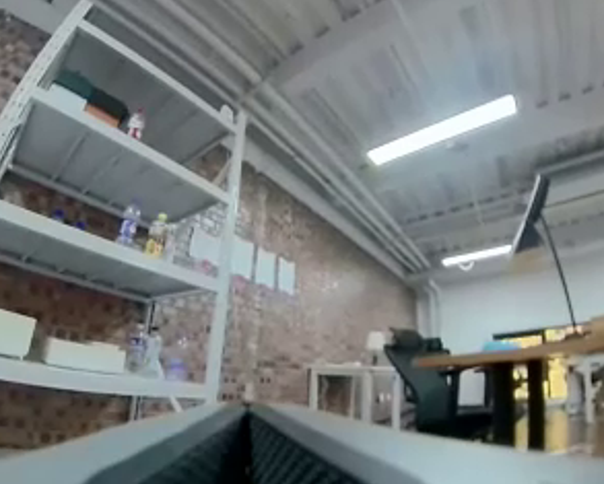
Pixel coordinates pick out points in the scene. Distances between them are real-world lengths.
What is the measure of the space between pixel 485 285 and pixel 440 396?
373.2 cm

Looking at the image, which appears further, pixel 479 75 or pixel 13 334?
pixel 479 75

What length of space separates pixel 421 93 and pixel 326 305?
2.042 m

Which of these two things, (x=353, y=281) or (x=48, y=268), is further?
(x=353, y=281)

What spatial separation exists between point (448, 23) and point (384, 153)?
3.449 feet

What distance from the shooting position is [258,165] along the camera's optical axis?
254.0 cm

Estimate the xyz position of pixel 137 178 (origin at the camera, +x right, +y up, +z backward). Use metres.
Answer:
(-0.683, 0.280, -1.172)

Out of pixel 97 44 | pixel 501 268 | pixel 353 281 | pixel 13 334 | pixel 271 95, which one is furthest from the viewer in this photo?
pixel 501 268

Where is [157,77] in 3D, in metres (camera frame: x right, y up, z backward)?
(-0.566, 0.700, -1.111)

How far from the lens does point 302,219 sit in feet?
9.553

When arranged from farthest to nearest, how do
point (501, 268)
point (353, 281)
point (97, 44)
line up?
point (501, 268), point (353, 281), point (97, 44)

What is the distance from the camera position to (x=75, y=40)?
35.53 inches

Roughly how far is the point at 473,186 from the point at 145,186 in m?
3.636

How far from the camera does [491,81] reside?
7.760 feet

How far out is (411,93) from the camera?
2535 mm

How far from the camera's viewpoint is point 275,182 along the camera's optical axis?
269.0cm

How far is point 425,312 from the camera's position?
206.89 inches

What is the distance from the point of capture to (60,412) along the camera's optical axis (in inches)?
37.17

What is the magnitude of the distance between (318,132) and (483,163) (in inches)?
75.08

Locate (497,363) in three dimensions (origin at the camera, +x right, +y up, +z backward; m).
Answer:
(0.540, -0.315, -0.781)

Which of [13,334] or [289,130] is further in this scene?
[289,130]

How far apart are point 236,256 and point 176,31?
1566 millimetres

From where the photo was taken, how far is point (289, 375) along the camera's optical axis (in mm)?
2284
